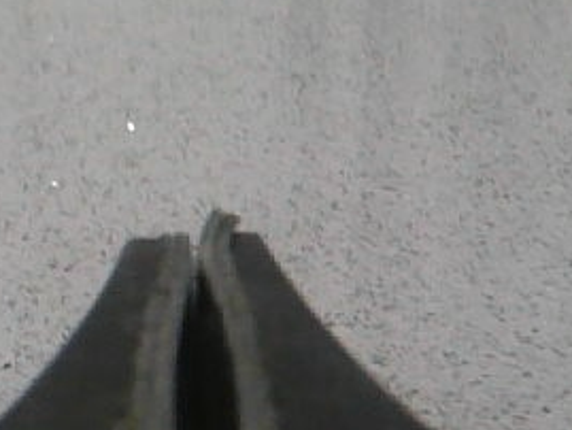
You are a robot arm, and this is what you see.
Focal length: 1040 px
**So how far away from us is point (500, 233) in this picture (m)? Digits only.**
0.382

**whether point (309, 26) is farther from the viewer than point (373, 369)
Reply YES or NO.**
YES

**distance camera point (322, 81)
Answer in m. Digits only.**
0.474

**Going by depth from the camera, is point (211, 348) the nearer one relative to point (536, 154)? Reply YES or NO.**
YES

**how far is point (211, 348) from point (13, 192) in real life
Answer in m. Digits only.**
0.321

